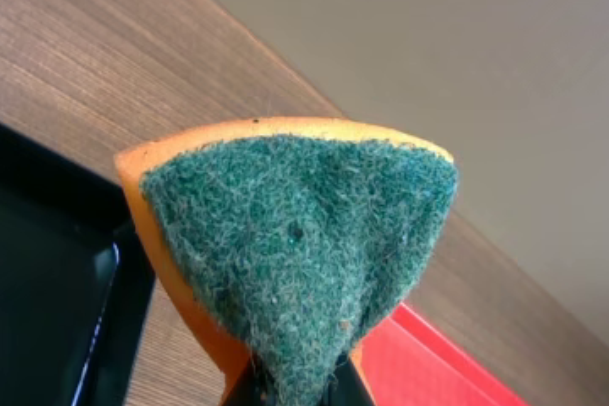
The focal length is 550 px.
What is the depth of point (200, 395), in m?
0.330
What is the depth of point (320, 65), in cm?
53.3
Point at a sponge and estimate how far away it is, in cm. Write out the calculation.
Location: (298, 217)
Endpoints: (225, 330), (442, 223)
Apparent size = √((442 − 225)² + (330 − 223)²) = 242 px
Physical size ≈ 3.8 cm
Depth = focal length × physical size / apparent size = 550 × 3.8 / 242 = 8.6 cm
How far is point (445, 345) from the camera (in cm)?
52.2
